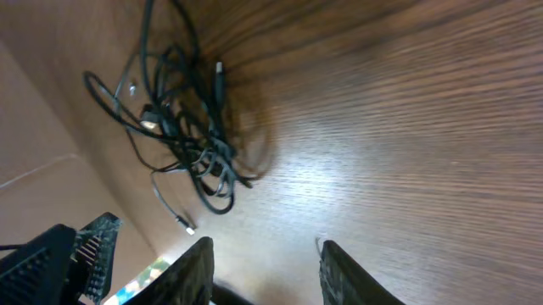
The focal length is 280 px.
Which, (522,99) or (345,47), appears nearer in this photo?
(522,99)

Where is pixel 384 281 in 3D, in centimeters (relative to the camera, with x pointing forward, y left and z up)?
(17.9, -7.6, -8.5)

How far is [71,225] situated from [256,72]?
81.6 cm

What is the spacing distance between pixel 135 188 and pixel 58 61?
25.8cm

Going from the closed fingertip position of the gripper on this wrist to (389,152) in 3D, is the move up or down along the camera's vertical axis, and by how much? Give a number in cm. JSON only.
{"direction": "up", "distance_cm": 3.5}

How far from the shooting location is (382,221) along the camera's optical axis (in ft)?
0.50

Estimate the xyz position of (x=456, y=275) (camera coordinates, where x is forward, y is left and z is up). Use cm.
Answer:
(13.8, -9.5, -6.3)

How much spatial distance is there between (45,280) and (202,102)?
0.525 ft

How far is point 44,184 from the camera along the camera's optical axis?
2.301 ft

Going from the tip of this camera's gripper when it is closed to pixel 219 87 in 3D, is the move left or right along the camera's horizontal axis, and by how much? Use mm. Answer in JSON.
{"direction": "left", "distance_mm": 33}

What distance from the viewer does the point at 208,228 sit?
0.37 m

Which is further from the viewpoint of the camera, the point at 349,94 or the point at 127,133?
the point at 127,133

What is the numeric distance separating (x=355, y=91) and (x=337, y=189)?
6.4 centimetres

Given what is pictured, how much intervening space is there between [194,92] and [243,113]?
0.05 meters

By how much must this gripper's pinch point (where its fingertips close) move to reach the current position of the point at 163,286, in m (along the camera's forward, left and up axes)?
(-0.034, 0.023, 0.005)

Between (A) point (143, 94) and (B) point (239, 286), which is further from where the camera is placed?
(B) point (239, 286)

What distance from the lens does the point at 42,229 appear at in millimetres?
693

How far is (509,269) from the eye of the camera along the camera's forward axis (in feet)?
0.39

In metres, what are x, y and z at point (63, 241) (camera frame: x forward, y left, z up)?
(0.192, 0.145, -0.063)

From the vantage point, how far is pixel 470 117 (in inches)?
3.85

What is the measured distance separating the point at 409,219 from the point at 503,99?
7.2 cm

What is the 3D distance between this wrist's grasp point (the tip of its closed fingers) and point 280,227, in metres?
0.14

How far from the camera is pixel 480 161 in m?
0.10

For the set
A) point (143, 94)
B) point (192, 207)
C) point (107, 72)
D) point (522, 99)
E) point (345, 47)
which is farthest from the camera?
point (192, 207)

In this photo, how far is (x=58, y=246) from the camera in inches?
7.46

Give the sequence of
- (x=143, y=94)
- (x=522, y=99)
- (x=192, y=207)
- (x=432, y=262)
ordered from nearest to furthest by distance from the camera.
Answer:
(x=522, y=99)
(x=432, y=262)
(x=143, y=94)
(x=192, y=207)

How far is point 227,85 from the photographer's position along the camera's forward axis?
182 millimetres
